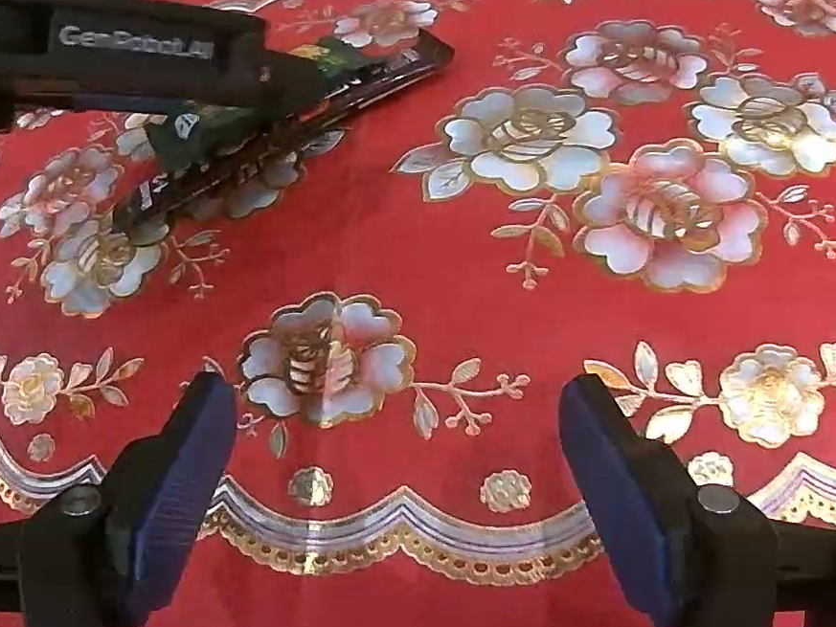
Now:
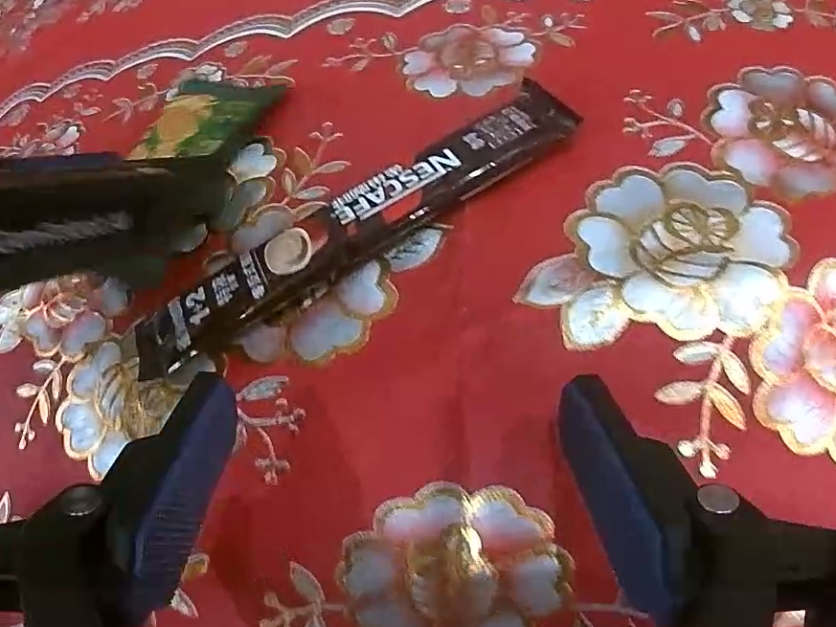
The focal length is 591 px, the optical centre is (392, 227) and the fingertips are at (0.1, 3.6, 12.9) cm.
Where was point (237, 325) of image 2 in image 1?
[189, 200]
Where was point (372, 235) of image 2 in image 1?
[291, 133]
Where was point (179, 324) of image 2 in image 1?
[145, 195]
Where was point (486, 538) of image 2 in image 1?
[349, 329]
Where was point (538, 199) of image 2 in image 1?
[418, 109]
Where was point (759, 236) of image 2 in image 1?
[591, 130]
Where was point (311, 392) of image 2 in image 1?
[235, 237]
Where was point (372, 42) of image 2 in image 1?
[315, 13]
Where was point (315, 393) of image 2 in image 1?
[238, 238]
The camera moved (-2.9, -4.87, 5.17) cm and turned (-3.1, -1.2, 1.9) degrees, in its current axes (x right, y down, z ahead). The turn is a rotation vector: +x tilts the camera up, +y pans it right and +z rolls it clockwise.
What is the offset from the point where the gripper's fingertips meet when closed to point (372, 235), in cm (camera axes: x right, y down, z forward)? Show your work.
In image 1: (291, 133)
Lens distortion: small
Corrected for the turn = (291, 133) rotated by (3.1, 1.2, -1.9) degrees = (299, 104)
Disparity in y = 104 − 235 = -131 px
Pixels from centre = 104 − 227 = -123 px
Depth = (focal length × move down − pixels from centre × move ahead) ÷ disparity = (591 × (-4.87) − (-123) × 5.17) ÷ (-131) = (-2878.17 − (-635.91)) ÷ (-131) = -2242.26 ÷ (-131) = 17.1 cm
Right of the camera = (x − centre x) × depth ÷ focal length = (372 − 392) × 17.1 ÷ 591 = -0.6 cm
Down from the camera = (y − centre y) × depth ÷ focal length = (235 − 227) × 17.1 ÷ 591 = 0.2 cm
From the fingertips = (right, down, depth) − fingertips = (-0.6, 0.2, 17.1) − (0.1, 3.6, 12.9) = (-0.7, -3.4, 4.2) cm
Between the fingers? no
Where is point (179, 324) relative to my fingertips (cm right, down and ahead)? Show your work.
In image 1: (145, 195)
Lens distortion: small
Corrected for the turn = (145, 195) rotated by (3.1, 1.2, -1.9) degrees = (157, 171)
Disparity in y = 171 − 324 = -153 px
Pixels from centre = 171 − 227 = -56 px
Depth = (focal length × move down − pixels from centre × move ahead) ÷ disparity = (591 × (-4.87) − (-56) × 5.17) ÷ (-153) = (-2878.17 − (-289.52)) ÷ (-153) = -2588.65 ÷ (-153) = 16.9 cm
Right of the camera ≈ -6.5 cm
Down from the camera ≈ 3.0 cm
From the fingertips = (right, down, depth) − fingertips = (-6.5, 3.0, 16.9) − (0.1, 3.6, 12.9) = (-6.6, -0.6, 4.0) cm
Between the fingers? no
